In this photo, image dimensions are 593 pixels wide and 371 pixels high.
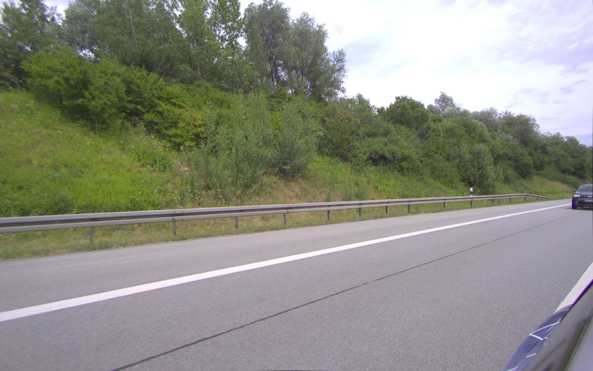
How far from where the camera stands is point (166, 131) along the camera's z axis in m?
16.7

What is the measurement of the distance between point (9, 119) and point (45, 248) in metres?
9.88

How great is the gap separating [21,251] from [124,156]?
8.06 metres

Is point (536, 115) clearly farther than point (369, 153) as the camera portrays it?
Yes

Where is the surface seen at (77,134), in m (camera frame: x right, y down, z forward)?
(-9.89, -2.11, 14.07)

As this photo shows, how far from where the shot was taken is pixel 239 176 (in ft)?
51.0

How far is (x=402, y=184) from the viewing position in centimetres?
2415

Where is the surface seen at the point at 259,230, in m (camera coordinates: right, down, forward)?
(-1.03, 1.47, 9.72)

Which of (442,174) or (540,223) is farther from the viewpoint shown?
(442,174)

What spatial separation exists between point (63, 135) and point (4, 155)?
293 cm

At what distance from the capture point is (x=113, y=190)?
11419mm

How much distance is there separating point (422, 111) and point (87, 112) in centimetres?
3085

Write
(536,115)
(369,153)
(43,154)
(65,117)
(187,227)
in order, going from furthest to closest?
(536,115) → (369,153) → (65,117) → (43,154) → (187,227)

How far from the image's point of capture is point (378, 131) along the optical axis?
28.1 metres

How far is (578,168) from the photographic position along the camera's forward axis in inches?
2786

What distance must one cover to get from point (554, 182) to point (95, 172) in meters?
69.0

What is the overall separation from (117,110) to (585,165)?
96.4 m

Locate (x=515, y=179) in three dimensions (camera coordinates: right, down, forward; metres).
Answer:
(29.97, -0.34, 41.29)

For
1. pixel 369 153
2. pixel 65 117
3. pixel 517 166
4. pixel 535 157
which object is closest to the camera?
pixel 65 117

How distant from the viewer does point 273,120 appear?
20.2 meters

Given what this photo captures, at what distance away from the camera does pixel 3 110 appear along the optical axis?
13834 millimetres

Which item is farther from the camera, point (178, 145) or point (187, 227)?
point (178, 145)

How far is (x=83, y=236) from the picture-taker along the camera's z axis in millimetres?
9402
